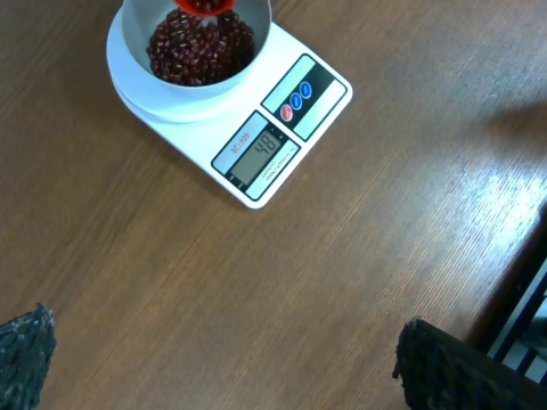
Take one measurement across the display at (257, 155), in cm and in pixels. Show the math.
Actual size ~ 5.2 cm
Edges: (238, 179), (274, 136)
Size in pixels = sqrt((274 - 238)**2 + (179 - 136)**2) = 56 px
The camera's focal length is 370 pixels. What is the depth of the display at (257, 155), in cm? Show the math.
Distance from the camera = focal length * actual size / size in pixels = 370 * 5.2 / 56 = 34.4 cm
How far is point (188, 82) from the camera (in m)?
0.325
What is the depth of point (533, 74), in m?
0.363
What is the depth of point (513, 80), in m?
0.363
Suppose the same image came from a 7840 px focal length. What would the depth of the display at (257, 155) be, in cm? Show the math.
Distance from the camera = focal length * actual size / size in pixels = 7840 * 5.2 / 56 = 728.0 cm
